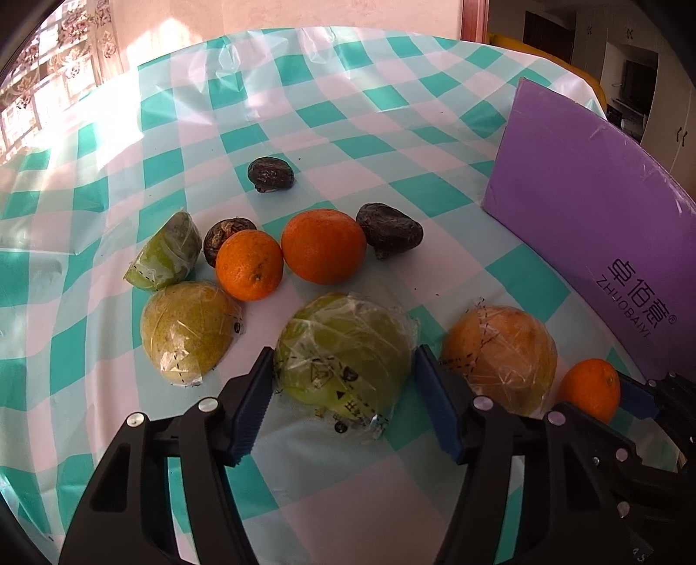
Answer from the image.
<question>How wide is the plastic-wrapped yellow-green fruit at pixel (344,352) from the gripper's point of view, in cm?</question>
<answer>5.3</answer>
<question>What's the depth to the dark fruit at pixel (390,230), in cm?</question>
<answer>14.4</answer>
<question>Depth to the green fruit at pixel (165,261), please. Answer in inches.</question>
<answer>4.8</answer>
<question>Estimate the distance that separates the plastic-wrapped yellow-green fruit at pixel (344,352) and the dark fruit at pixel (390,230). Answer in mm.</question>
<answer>79</answer>
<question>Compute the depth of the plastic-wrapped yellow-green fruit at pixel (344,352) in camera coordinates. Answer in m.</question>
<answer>0.091</answer>
